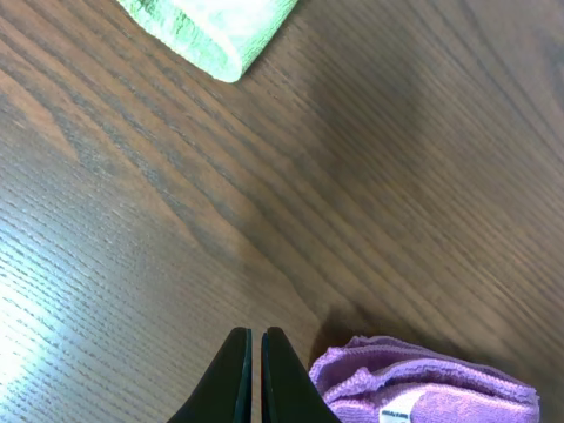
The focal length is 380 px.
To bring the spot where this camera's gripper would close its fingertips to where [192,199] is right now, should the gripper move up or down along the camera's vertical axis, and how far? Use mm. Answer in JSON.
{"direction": "up", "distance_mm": 41}

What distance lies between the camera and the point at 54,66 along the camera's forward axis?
18.0 centimetres

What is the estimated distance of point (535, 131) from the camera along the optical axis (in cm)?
27.6

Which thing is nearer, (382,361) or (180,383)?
(180,383)

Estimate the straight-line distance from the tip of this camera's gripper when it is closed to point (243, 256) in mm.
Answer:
117

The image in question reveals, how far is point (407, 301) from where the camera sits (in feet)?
0.80

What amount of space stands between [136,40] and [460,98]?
0.20 meters

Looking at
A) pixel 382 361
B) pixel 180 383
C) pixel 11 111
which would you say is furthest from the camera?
pixel 382 361

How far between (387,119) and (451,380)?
0.534 ft

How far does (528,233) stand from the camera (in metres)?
0.27

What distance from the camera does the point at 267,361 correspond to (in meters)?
0.07

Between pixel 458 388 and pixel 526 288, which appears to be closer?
pixel 458 388

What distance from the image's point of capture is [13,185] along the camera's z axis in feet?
0.57

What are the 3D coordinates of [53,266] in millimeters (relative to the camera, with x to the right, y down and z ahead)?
(-114, 27, 181)

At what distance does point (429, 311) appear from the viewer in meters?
0.25

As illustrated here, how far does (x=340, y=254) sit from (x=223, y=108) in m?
0.11

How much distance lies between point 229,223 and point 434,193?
0.13 meters

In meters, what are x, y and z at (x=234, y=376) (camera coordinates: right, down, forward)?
(-0.009, 0.030, 0.068)

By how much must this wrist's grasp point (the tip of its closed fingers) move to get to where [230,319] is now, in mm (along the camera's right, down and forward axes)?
(-21, 25, 114)

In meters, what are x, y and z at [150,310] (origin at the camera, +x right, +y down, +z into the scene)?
(-0.069, 0.052, 0.195)

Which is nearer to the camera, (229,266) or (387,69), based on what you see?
(229,266)

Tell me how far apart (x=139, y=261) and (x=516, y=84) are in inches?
10.68

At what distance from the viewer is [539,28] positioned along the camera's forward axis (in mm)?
277

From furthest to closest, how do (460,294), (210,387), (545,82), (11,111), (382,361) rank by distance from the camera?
(545,82), (460,294), (382,361), (11,111), (210,387)

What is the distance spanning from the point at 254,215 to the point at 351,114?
85 millimetres

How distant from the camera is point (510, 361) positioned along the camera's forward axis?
0.27m

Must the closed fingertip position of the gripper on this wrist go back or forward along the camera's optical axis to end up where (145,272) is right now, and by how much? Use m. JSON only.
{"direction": "forward", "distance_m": 0.100}
